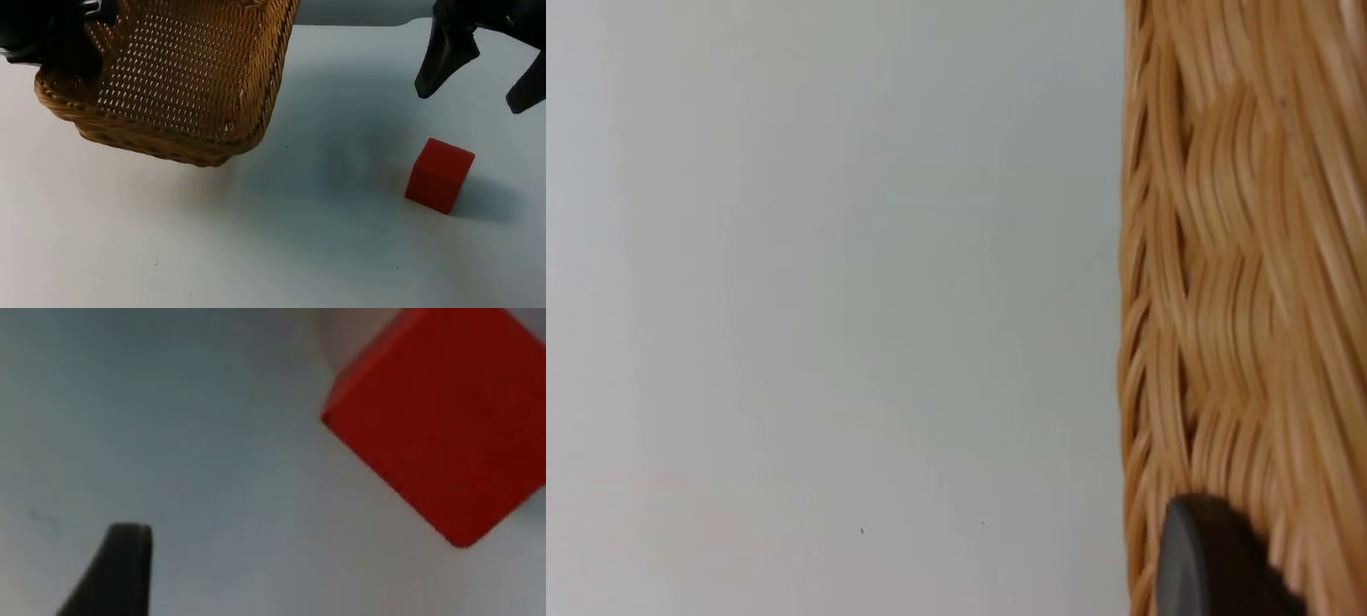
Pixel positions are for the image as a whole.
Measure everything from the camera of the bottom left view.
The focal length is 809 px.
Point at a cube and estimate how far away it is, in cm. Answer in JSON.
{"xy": [460, 404], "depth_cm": 20.1}
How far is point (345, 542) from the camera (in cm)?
26.6
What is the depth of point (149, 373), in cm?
27.5
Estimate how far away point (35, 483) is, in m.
0.29
